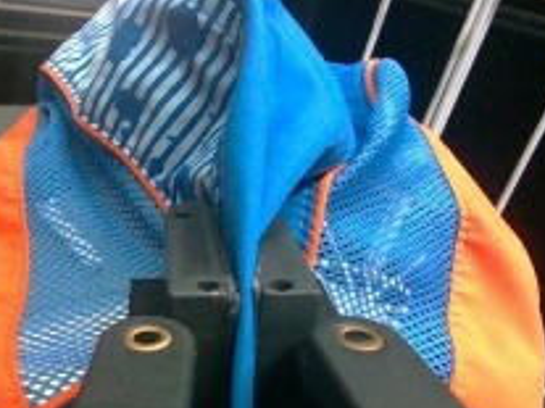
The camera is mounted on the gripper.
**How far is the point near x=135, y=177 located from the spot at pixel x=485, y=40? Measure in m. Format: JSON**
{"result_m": 1.356}

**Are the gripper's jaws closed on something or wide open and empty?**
The jaws are closed on something.

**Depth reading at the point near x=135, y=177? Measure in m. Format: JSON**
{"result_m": 0.133}

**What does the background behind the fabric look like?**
Dark, with thin metal bars

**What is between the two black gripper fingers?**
A fold of blue fabric

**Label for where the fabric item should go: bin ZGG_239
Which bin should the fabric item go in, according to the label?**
The fabric item should go in bin ZGG_239.

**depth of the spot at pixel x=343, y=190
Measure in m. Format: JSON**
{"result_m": 0.134}

